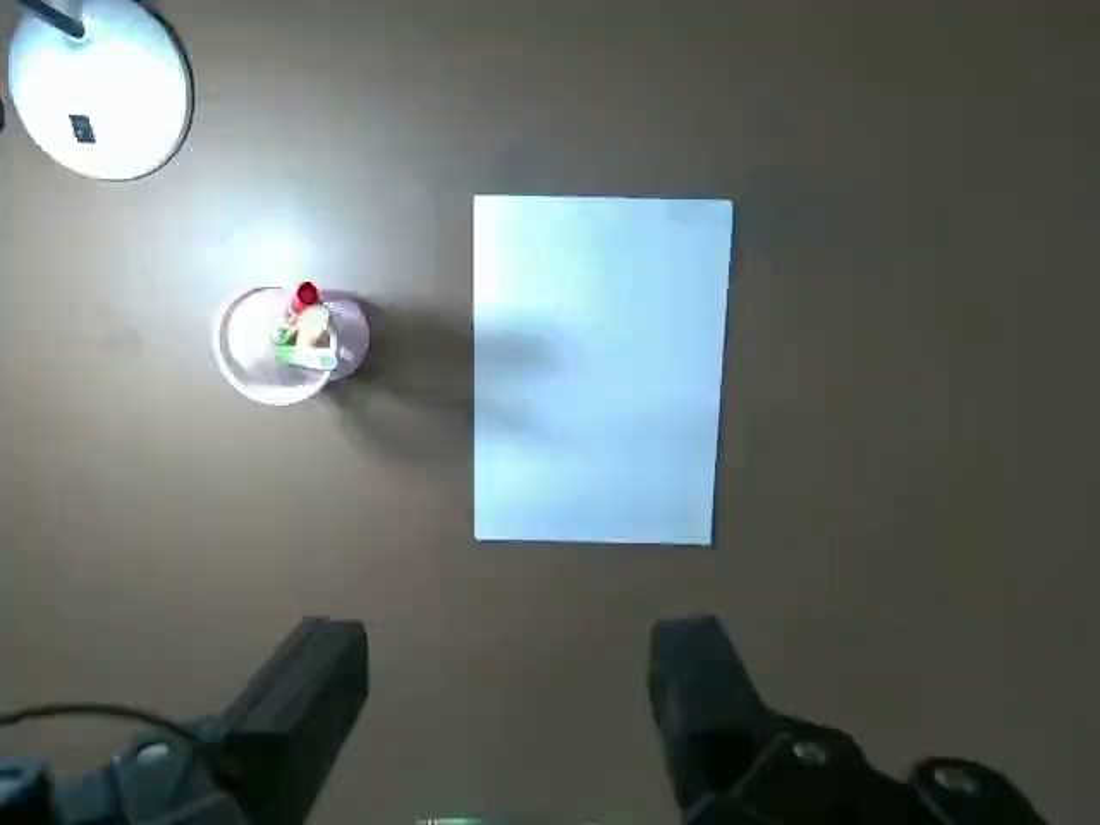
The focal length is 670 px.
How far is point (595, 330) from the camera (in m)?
0.565
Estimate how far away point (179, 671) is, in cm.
63.3
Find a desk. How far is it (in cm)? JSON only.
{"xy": [892, 430], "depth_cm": 58.1}
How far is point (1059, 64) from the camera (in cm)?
51.9
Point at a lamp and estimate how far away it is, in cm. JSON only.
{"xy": [97, 97], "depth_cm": 50.8}
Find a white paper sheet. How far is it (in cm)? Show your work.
Location: (602, 372)
Edge pixels: (595, 541), (603, 197)
Size in the image = sqrt((603 - 595)**2 + (541 - 197)**2) = 344 px
True size ~ 29.8 cm
Depth = focal length * true size / size in the image = 670 * 29.8 / 344 = 58.0 cm
